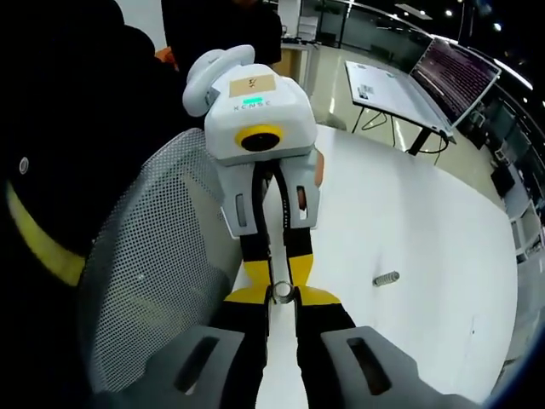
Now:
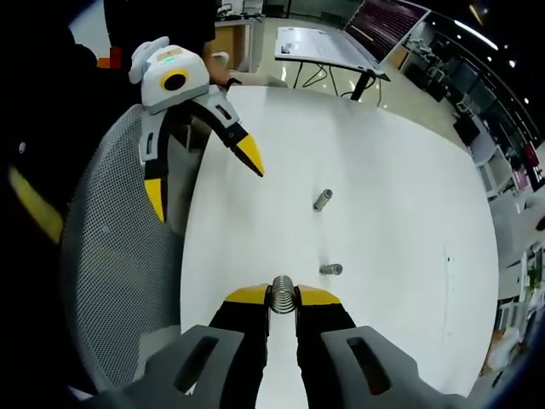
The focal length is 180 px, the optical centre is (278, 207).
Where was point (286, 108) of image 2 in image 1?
[354, 159]
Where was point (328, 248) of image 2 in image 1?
[376, 322]
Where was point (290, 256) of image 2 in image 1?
hidden
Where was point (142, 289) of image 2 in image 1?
[174, 336]
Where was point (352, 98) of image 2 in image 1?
[410, 152]
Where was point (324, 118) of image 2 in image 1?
[390, 175]
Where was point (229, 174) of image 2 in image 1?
hidden
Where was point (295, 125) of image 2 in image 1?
[363, 182]
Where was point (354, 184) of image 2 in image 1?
[411, 256]
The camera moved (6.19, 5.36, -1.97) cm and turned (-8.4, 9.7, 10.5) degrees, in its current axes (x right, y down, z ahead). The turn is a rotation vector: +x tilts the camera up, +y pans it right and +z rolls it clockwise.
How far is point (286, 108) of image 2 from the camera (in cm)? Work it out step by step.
Same point in image 1: (354, 159)
Lens distortion: too large to triangulate
Depth by eye ≈ 39.8 cm
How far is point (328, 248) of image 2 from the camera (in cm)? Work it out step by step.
Same point in image 1: (376, 322)
Lens distortion: too large to triangulate
Depth by eye ≈ 28.0 cm
